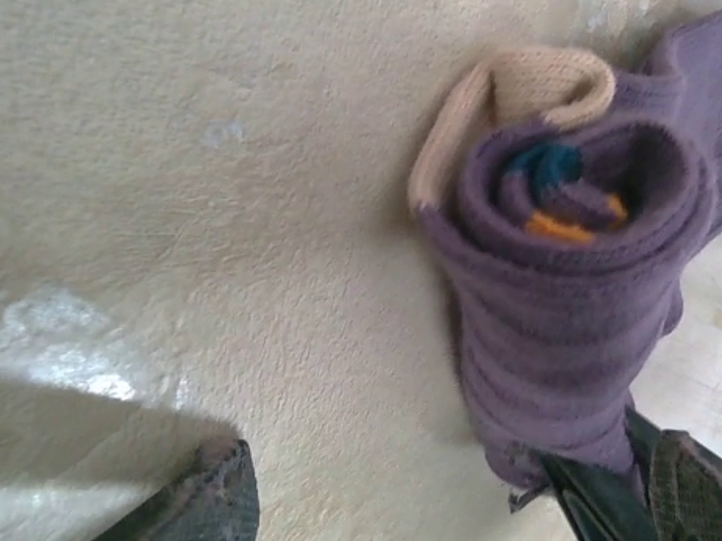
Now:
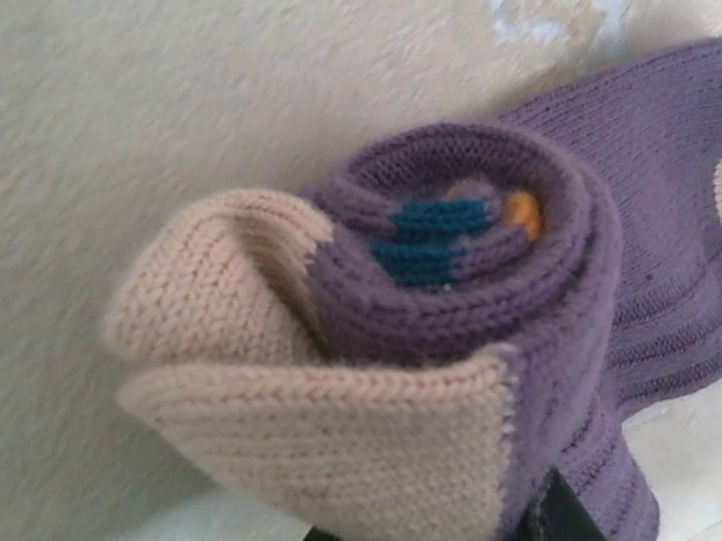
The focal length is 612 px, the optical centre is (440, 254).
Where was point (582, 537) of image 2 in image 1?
on the gripper
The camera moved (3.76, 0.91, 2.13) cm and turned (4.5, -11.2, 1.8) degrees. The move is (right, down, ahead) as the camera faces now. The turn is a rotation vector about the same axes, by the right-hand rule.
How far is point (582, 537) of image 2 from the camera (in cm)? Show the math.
Same point in image 1: it moves with the camera, so can't triangulate
Estimated depth ≈ 6.3 cm
